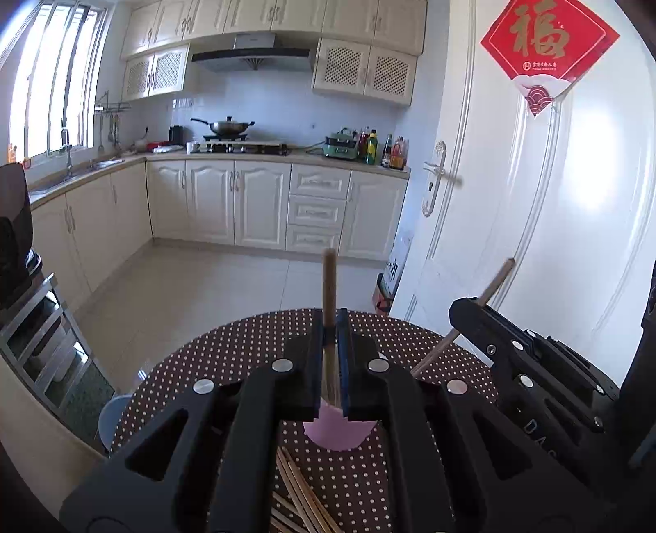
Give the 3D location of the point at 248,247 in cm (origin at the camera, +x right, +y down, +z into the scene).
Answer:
(-63.3, -5.5, 189.9)

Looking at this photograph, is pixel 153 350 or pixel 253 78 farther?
pixel 253 78

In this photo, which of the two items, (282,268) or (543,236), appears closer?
(543,236)

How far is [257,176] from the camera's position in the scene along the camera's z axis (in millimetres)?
1636

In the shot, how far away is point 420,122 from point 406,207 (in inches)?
24.15

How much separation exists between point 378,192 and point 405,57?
113.5cm

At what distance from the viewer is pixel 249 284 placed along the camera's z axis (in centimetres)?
158.3

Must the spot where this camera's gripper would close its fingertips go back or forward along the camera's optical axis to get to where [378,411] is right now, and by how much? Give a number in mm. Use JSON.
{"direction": "back", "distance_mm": 63}

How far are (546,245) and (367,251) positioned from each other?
5.193 ft

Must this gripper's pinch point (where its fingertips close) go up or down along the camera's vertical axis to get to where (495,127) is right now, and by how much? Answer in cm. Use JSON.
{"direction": "up", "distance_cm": 33.8}

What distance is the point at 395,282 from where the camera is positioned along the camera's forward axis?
1.256 m

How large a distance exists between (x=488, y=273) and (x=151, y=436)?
629 mm

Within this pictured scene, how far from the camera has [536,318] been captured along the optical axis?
14.45 inches

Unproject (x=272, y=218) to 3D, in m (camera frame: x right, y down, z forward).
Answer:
(-0.412, -0.256, 1.788)

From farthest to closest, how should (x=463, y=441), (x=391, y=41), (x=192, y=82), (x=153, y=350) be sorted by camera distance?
(x=192, y=82), (x=391, y=41), (x=153, y=350), (x=463, y=441)

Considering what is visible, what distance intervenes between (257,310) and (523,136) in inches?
55.63

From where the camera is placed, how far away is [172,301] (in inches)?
51.01

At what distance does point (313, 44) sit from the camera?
1477 mm

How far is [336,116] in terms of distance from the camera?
1.898 meters

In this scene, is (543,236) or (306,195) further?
(306,195)

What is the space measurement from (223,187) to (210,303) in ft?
2.694

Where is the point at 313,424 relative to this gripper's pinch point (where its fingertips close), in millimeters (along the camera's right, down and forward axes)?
(-16, 130, 75)

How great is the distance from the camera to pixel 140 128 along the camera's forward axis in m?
1.787

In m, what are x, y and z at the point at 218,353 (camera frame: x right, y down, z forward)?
(-0.159, 0.142, 0.319)

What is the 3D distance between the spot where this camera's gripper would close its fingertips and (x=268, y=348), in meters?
0.254

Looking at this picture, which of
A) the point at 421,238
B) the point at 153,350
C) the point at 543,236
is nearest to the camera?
the point at 543,236

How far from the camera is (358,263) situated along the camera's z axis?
1.985m
